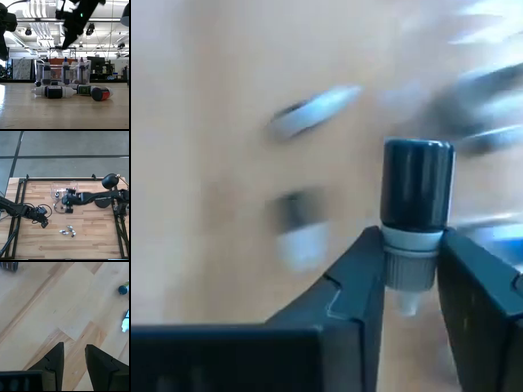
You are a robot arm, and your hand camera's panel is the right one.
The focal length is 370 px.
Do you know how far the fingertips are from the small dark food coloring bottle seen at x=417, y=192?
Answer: 2.4 cm
